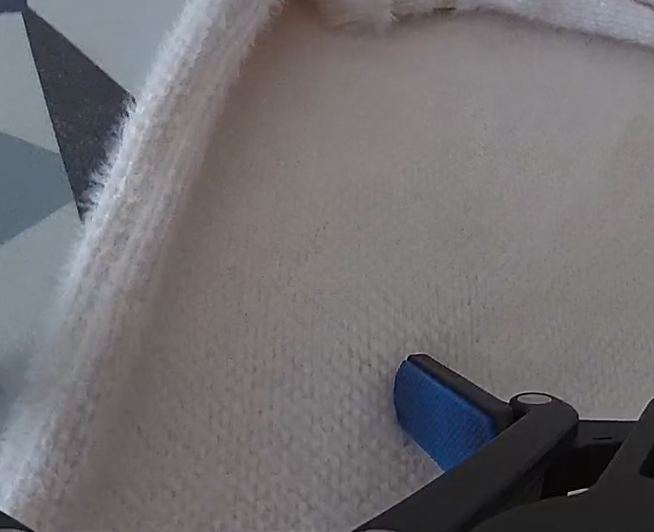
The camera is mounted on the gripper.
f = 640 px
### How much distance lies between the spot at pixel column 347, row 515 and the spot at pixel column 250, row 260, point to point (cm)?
6.8cm

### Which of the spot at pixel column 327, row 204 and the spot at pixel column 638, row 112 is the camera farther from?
the spot at pixel column 638, row 112

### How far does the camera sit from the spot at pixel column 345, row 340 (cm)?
15.8cm

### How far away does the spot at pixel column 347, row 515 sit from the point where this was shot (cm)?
13.8cm

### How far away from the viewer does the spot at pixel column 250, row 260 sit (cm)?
16.3cm

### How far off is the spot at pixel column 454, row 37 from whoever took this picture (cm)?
21.8cm

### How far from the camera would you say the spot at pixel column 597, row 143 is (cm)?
20.9cm

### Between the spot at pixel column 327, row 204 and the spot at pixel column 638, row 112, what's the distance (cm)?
13.6cm

